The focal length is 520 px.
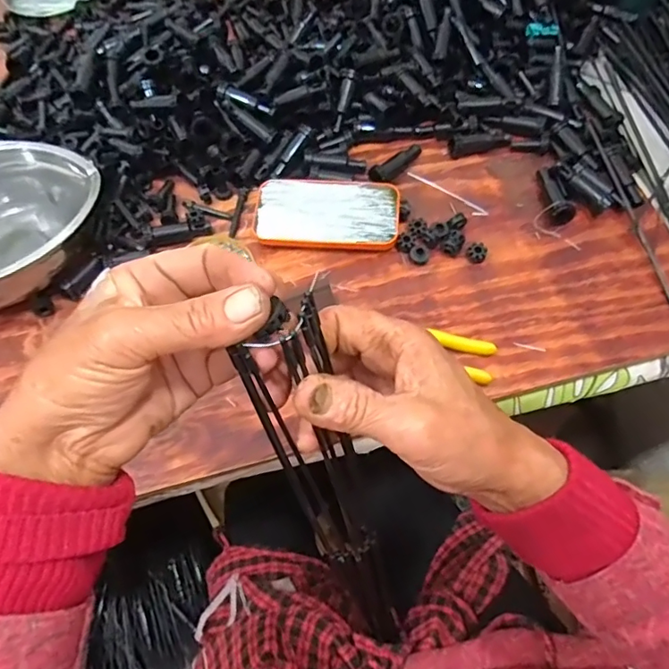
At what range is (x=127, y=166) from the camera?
562 mm

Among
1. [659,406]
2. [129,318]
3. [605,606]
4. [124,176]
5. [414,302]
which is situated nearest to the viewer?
[129,318]

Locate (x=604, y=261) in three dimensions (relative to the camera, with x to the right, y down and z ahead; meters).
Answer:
(0.259, -0.070, 0.504)

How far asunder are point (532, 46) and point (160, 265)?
1.892ft

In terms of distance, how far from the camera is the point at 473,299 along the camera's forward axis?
50.1 cm

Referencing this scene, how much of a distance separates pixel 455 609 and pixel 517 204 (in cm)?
41.6

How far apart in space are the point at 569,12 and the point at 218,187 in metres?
0.489

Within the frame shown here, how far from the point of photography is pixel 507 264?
20.42 inches

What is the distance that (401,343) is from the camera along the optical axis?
0.843 feet

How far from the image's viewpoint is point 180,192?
1.886ft

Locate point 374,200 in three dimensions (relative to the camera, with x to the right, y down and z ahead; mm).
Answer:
(40, -136, 532)

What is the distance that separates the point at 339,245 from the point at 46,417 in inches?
13.89

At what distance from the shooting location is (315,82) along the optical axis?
1.890 feet

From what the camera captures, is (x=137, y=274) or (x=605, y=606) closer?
(x=137, y=274)

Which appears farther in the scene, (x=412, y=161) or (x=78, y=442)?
(x=412, y=161)

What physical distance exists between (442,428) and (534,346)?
27.7 cm

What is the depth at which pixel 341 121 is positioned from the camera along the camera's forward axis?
58.6 centimetres

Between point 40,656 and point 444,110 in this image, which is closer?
point 40,656

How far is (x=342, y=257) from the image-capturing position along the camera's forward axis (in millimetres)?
527

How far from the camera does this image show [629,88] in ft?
2.040

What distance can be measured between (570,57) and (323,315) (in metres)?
0.573

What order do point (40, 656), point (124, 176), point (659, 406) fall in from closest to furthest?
point (40, 656), point (124, 176), point (659, 406)

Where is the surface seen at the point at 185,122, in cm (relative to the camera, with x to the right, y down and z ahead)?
(-16.4, -23.3, 57.8)
